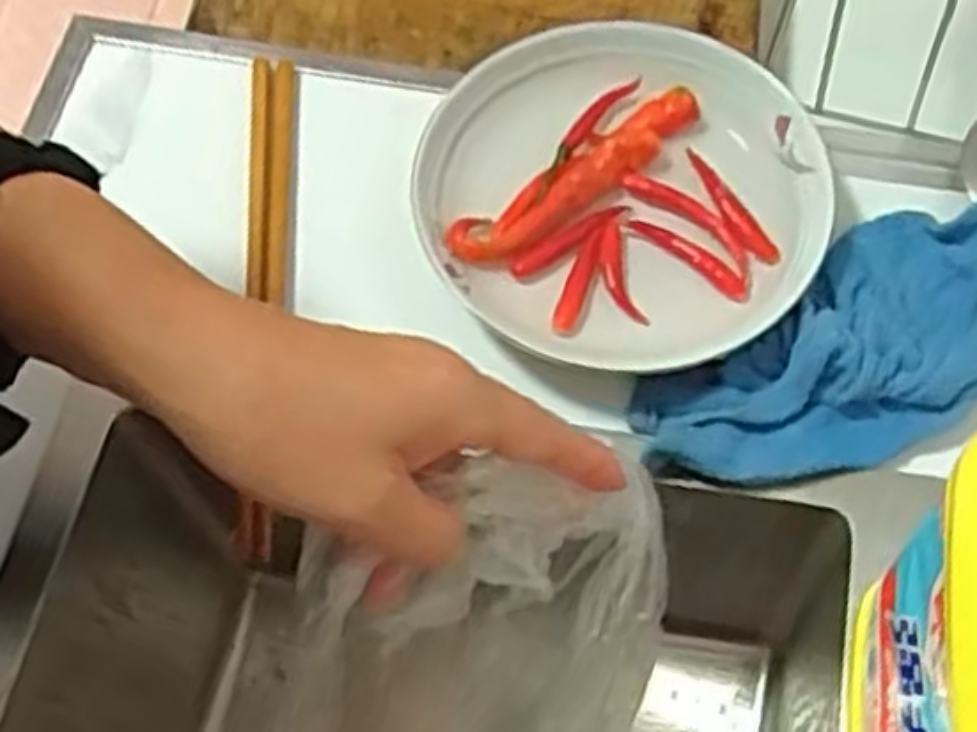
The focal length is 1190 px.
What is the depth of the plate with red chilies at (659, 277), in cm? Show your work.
Edges: (411, 197), (835, 197)
True size ≈ 18.5 cm
Size in pixels = 835 − 411 = 424 px
Depth = focal length × true size ÷ size in pixels = 1190 × 18.5 ÷ 424 = 51.9 cm
